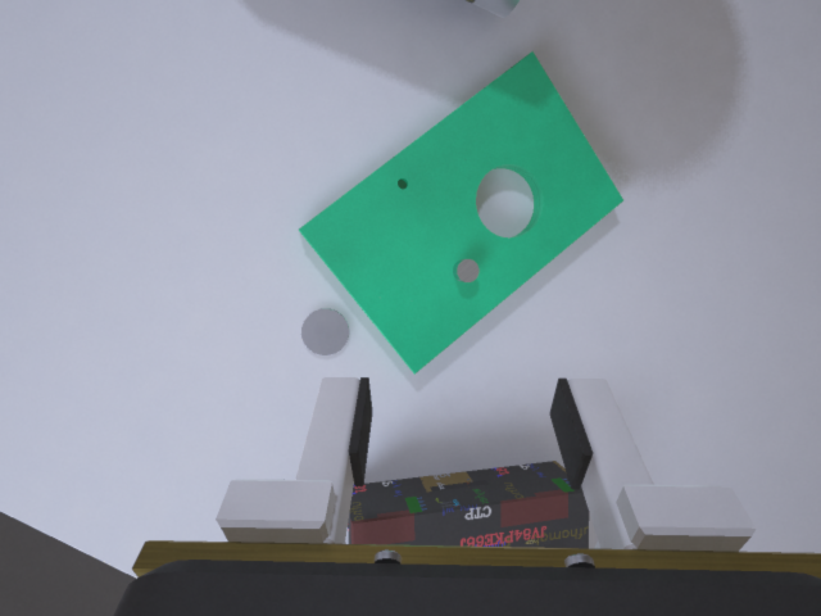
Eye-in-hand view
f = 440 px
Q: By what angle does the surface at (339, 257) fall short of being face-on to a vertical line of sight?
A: 0 degrees
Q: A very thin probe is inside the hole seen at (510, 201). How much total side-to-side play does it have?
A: 0.034 m
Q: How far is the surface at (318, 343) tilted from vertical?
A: 90 degrees
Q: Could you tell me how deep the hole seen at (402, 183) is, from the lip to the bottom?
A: 0.004 m
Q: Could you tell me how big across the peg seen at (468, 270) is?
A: 0.010 m
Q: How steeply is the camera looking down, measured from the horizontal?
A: 77 degrees
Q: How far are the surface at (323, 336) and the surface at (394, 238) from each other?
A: 0.055 m
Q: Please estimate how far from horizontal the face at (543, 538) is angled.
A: 0 degrees
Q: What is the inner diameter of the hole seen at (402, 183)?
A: 0.005 m
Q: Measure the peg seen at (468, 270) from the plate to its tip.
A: 0.007 m
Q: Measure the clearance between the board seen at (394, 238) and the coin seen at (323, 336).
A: 0.009 m
